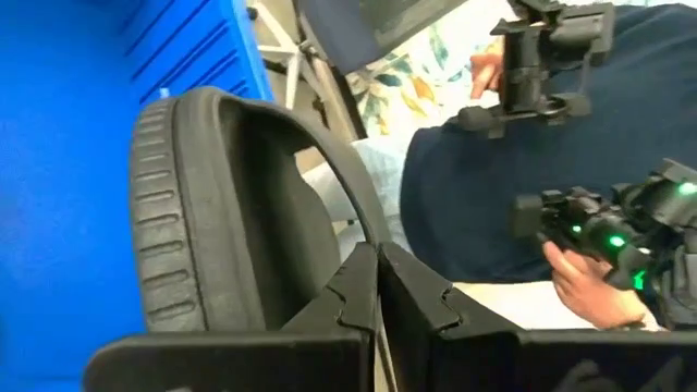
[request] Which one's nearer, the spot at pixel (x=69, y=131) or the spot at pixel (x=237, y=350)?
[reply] The spot at pixel (x=237, y=350).
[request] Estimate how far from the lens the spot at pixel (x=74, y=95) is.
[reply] 0.39 metres.
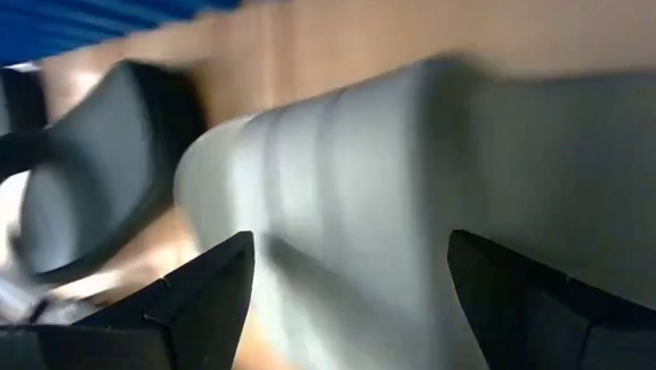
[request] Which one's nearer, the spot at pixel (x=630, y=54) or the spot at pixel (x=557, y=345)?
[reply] The spot at pixel (x=557, y=345).
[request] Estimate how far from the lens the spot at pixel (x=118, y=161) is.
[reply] 0.20 metres.
